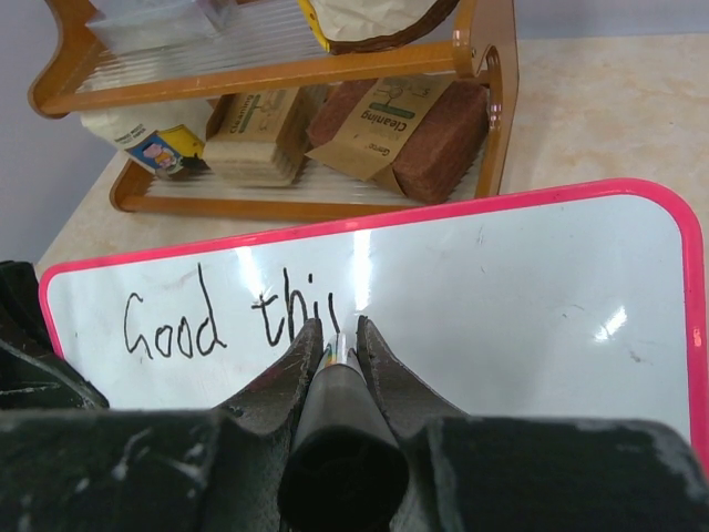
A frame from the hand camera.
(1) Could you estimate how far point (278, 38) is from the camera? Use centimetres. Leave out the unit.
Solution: 37.2
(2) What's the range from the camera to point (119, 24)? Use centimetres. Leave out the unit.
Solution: 44.1
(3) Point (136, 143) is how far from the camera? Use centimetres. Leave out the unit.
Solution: 50.0
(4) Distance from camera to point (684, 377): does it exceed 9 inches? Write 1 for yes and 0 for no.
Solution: 0
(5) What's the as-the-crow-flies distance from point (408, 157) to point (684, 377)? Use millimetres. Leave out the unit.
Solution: 255
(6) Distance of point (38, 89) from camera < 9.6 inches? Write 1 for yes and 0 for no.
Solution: 0
